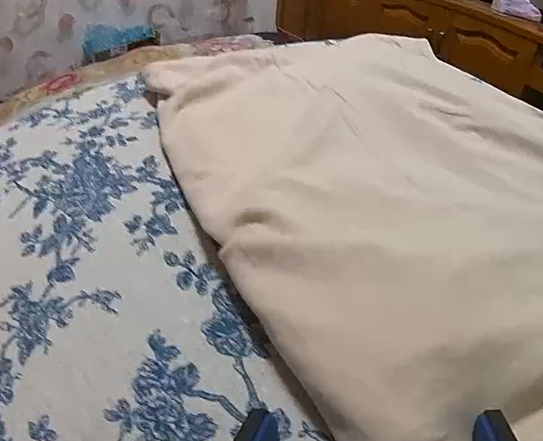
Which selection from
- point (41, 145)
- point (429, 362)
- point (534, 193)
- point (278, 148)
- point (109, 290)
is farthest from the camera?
point (41, 145)

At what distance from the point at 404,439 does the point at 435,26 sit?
1.549 m

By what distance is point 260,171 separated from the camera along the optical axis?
0.219m

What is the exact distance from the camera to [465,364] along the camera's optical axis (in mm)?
112

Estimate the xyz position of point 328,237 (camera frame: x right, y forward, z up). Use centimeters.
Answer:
(2.2, 16.2, -0.6)

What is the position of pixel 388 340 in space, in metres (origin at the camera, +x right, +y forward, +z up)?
(0.035, 0.122, -0.037)

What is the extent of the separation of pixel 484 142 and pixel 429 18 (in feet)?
4.495

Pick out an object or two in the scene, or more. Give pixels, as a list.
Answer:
- bed (3, 335)

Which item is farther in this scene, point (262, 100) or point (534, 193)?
point (262, 100)

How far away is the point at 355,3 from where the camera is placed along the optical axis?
1.644 m

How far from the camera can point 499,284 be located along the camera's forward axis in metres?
0.137

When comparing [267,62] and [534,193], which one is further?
[267,62]

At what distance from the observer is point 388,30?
153.0 cm

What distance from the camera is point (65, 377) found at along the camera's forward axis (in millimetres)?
137

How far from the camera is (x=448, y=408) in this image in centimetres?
10.4

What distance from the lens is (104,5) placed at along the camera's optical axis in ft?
5.555

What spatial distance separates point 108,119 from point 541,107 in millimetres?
1290
